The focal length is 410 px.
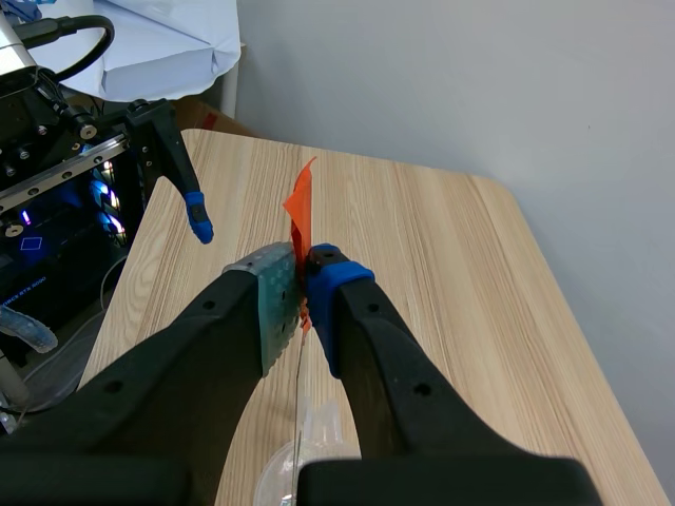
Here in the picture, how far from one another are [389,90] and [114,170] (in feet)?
2.454

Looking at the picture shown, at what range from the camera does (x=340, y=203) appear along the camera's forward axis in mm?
631

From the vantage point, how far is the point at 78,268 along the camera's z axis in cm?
110.5

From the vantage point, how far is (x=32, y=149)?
23.3 centimetres

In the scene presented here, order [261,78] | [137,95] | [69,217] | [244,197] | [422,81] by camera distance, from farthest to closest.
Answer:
[69,217] → [261,78] → [422,81] → [137,95] → [244,197]

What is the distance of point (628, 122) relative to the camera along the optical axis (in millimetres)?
625

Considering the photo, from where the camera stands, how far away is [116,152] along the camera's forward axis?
0.867ft

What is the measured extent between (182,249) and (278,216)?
13.9 centimetres

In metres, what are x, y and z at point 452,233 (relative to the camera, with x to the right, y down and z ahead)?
(0.170, -0.027, 0.645)

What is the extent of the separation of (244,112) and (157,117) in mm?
848

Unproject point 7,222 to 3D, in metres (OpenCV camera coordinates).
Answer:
(-0.201, -0.017, 0.244)

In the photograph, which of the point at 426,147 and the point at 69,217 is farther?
the point at 69,217

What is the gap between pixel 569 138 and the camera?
0.680 metres

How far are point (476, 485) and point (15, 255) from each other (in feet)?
4.019

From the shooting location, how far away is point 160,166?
272 mm

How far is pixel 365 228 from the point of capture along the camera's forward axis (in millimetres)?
607

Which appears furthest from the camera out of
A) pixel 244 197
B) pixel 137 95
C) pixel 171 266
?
pixel 137 95

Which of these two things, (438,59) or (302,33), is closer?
(438,59)

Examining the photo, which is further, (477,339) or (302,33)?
(302,33)

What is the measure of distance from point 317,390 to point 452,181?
47.3 centimetres

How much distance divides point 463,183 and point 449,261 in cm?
21.1

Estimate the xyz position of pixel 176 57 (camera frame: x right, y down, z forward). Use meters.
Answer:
(-0.286, -0.331, 0.699)

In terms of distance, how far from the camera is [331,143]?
94.3 centimetres
